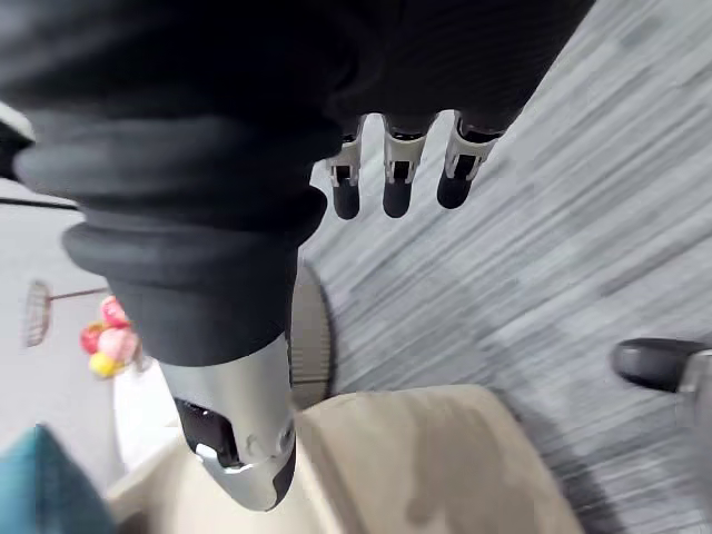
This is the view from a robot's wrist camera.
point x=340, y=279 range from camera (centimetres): 81.3
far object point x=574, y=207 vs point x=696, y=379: point x=574, y=207
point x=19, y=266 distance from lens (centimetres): 110.9
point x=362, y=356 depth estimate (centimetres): 73.5
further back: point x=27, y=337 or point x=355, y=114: point x=27, y=337
